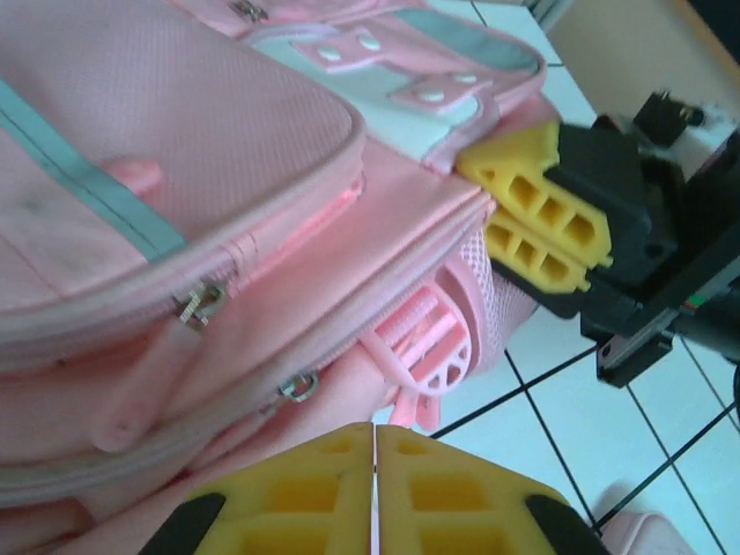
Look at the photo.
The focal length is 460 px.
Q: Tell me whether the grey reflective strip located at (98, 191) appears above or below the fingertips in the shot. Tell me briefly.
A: The grey reflective strip located at (98, 191) appears above the fingertips in the shot.
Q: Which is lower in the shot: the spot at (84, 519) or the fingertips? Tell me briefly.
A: In the shot, the spot at (84, 519) appears lower than the fingertips.
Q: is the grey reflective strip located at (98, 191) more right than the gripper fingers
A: No.
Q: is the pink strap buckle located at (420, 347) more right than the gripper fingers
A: Yes.
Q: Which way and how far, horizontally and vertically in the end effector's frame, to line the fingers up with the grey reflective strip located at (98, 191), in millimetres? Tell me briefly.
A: It's 66 millimetres left and 43 millimetres up.
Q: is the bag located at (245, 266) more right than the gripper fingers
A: No.
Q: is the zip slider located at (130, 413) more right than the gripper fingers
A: No.
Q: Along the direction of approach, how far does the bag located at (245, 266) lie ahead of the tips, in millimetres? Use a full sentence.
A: Ignoring sideways offset, the bag located at (245, 266) is ahead of the fingertips along the gripper's pointing direction by 36 millimetres.
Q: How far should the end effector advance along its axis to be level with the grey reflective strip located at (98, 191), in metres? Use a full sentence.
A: For the fingertips to be even with the grey reflective strip located at (98, 191), the arm must advance 0.038 metres.
